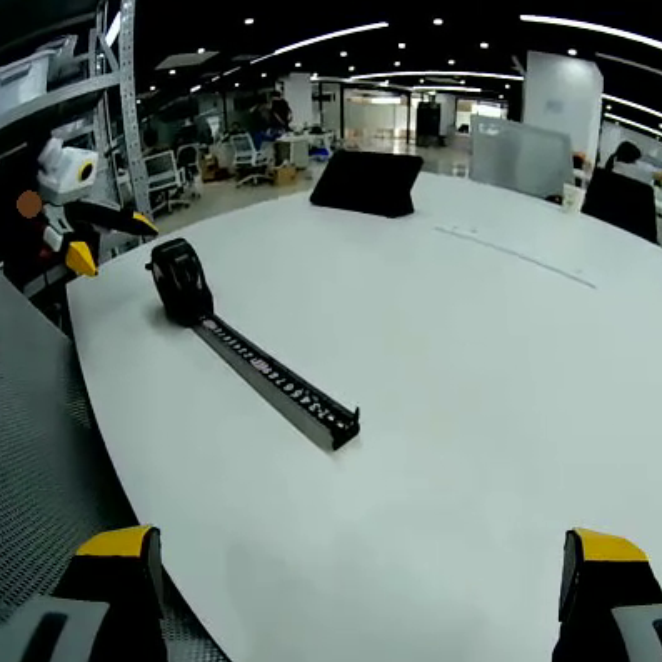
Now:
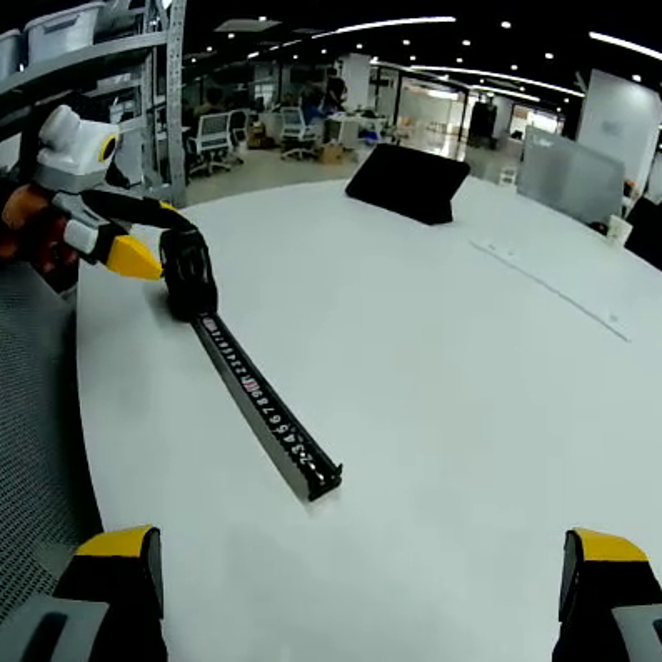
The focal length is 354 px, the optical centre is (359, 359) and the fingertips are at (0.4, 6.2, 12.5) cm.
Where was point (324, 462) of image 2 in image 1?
[341, 412]
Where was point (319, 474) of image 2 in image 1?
[338, 423]
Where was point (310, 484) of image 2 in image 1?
[333, 432]
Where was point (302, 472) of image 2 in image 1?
[323, 424]
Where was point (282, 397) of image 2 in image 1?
[291, 369]
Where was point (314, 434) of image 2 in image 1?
[327, 392]
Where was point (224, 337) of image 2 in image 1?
[226, 332]
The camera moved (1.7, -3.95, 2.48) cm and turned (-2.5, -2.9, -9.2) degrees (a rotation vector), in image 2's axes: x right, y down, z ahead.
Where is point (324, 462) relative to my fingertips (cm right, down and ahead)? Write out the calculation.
In image 1: (341, 412)
Lens distortion: small
Corrected for the turn = (341, 412) rotated by (2.5, 2.9, 9.2) degrees = (352, 394)
Parallax in y = 394 − 462 = -68 px
Pixels from centre = 394 − 359 = 35 px
Depth = (focal length × move down − pixels from centre × move ahead) / parallax = (354 × (-3.95) − 35 × 2.48) / (-68) = (-1398.3 − 86.8) / (-68) = -1485.1 / (-68) = 21.8 cm
Right of the camera ≈ -2.3 cm
Down from the camera ≈ 6.6 cm
From the fingertips = (right, down, depth) − fingertips = (-2.3, 6.6, 21.8) − (0.4, 6.2, 12.5) = (-2.7, 0.4, 9.3) cm
Is that point where the fingertips would close? no
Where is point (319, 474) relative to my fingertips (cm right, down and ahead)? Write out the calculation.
In image 1: (338, 423)
Lens distortion: small
Corrected for the turn = (338, 423) rotated by (2.5, 2.9, 9.2) degrees = (347, 404)
Parallax in y = 404 − 474 = -70 px
Pixels from centre = 404 − 359 = 45 px
Depth = (focal length × move down − pixels from centre × move ahead) / parallax = (354 × (-3.95) − 45 × 2.48) / (-70) = (-1398.3 − 111.6) / (-70) = -1509.9 / (-70) = 21.6 cm
Right of the camera ≈ -2.6 cm
Down from the camera ≈ 7.3 cm
From the fingertips = (right, down, depth) − fingertips = (-2.6, 7.3, 21.6) − (0.4, 6.2, 12.5) = (-3.0, 1.1, 9.1) cm
Is that point where the fingertips would close? no
